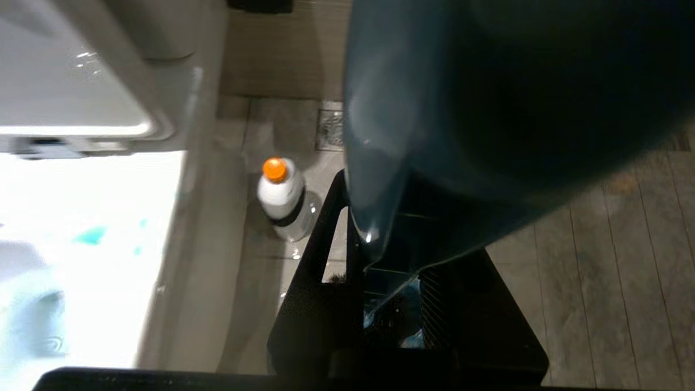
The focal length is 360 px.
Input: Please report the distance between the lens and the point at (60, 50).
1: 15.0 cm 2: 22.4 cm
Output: 2
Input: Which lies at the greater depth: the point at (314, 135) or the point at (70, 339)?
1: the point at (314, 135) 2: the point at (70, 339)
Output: 1
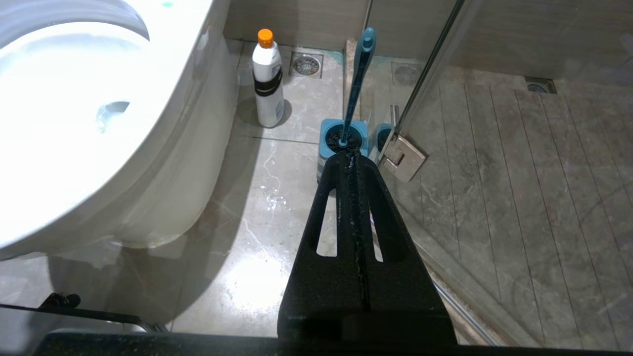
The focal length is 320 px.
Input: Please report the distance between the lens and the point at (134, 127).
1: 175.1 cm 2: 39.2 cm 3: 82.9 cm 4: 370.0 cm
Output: 2
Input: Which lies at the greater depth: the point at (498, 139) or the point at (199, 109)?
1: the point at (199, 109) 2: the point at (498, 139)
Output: 1
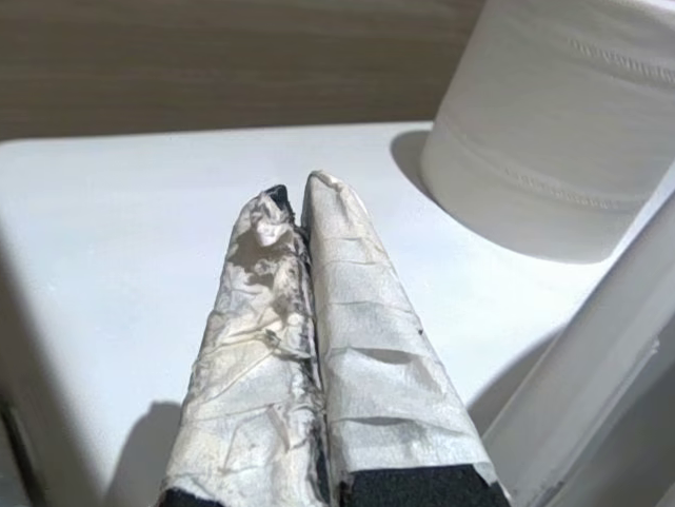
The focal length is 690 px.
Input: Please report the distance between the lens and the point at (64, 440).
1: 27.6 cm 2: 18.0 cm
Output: 2
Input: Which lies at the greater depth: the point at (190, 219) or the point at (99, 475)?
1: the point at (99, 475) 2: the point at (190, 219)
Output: 2
